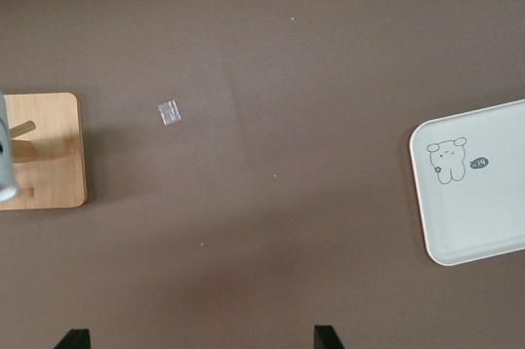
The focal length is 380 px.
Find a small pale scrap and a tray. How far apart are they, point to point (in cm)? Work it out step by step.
Small pale scrap: pixel (170, 114), depth ≈ 53.2 cm
Tray: pixel (473, 158), depth ≈ 55.0 cm
Gap in the image plane ≈ 44.6 cm
Depth gap = 55.0 − 53.2 = 1.8 cm
Total distance = √(gap in the image plane² + depth gap²) = √(44.6² + 1.8²) = 44.6 cm
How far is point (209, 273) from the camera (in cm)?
55.6
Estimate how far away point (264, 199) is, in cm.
54.8
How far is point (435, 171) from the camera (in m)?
0.550
